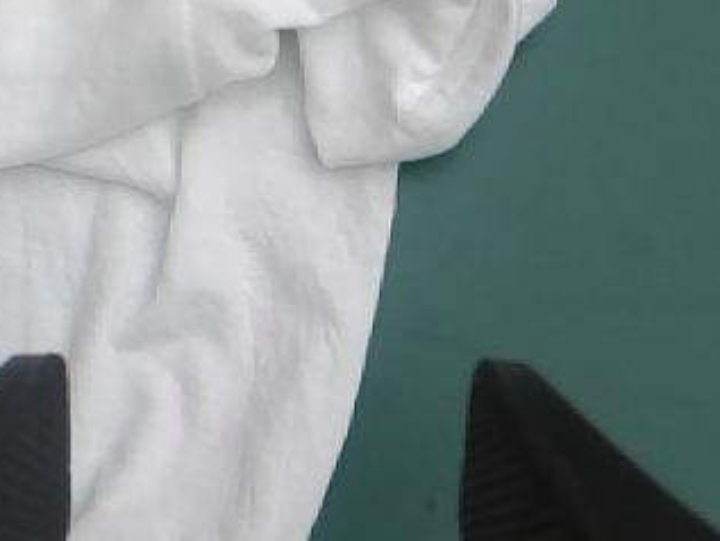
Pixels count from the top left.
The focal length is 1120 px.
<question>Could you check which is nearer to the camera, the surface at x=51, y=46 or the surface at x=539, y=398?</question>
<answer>surface at x=539, y=398</answer>
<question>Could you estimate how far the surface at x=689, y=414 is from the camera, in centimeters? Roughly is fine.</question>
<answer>37</answer>
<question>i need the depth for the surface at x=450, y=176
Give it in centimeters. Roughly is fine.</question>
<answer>37</answer>
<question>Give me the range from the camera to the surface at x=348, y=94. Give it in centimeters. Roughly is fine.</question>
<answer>36</answer>
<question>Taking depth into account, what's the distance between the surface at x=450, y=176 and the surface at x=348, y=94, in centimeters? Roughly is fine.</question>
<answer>4</answer>
